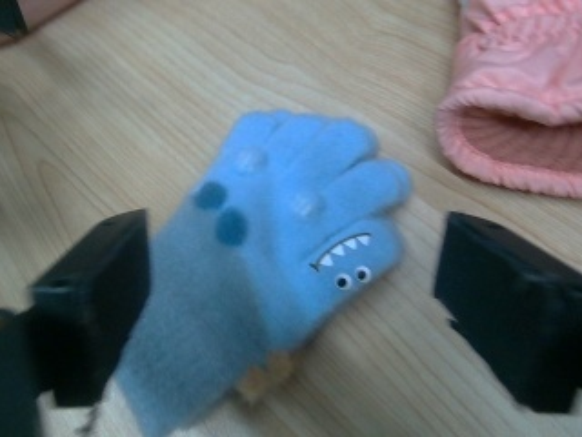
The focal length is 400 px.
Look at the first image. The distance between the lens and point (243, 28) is 9 inches.
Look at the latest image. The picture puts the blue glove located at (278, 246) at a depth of 6 inches.
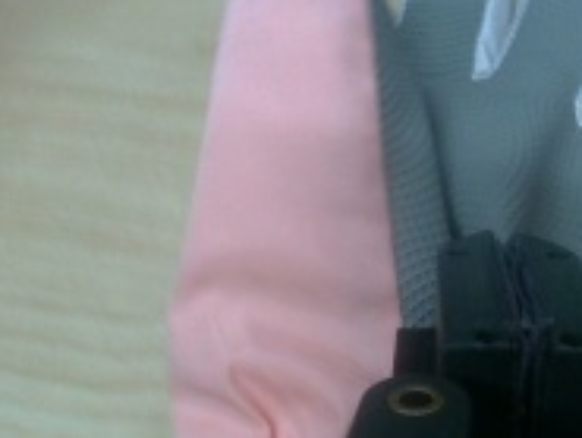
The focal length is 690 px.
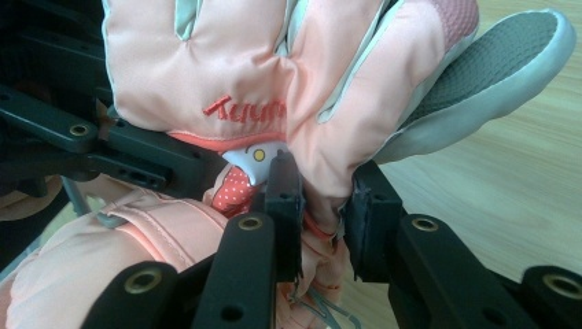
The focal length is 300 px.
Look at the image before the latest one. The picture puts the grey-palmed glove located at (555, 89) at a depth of 6 inches.
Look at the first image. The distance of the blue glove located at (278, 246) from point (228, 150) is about 2 inches.
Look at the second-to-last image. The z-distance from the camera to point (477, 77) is 6 inches.
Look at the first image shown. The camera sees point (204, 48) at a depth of 9 inches.
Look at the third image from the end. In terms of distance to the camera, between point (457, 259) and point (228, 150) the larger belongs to point (228, 150).
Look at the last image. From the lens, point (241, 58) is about 3 inches away.
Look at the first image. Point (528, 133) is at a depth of 6 inches.
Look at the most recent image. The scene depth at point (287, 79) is 3 inches.
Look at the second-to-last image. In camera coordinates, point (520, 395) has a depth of 3 inches.
